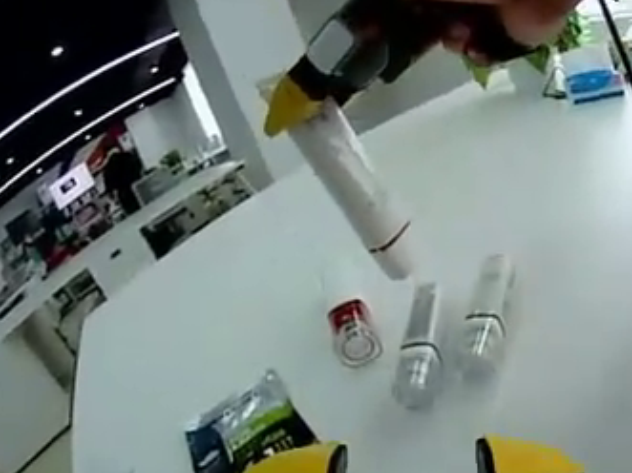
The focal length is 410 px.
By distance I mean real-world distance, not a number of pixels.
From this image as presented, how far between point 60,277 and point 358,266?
2753 mm

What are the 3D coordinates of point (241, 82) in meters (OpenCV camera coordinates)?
(-0.558, -1.065, 2.665)

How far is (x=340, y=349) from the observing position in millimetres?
334

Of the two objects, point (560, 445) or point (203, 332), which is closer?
point (560, 445)

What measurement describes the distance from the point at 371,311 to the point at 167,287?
56.3 cm

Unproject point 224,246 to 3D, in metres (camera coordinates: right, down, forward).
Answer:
(-0.201, 0.021, 0.867)

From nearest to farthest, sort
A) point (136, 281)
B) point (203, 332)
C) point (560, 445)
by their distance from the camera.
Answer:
point (560, 445) → point (203, 332) → point (136, 281)

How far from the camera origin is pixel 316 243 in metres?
0.634

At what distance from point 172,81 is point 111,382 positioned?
610.5cm

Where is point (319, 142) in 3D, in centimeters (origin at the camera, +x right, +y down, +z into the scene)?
(0.1, -6.7, 28.4)

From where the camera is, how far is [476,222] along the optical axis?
46.1 centimetres

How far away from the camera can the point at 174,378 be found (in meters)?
0.458

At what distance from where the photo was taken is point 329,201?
2.663 ft

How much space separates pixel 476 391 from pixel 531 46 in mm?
235

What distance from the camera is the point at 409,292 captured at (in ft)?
1.300

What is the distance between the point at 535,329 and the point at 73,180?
17.777 ft

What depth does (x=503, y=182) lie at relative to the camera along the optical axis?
1.743 ft

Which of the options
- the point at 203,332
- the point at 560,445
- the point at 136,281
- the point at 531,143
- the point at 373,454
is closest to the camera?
the point at 560,445

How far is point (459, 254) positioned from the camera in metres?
0.415

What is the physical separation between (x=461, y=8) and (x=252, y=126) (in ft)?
8.825

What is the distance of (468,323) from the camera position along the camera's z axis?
0.282m

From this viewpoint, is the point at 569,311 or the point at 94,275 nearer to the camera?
the point at 569,311

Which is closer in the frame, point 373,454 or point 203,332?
point 373,454
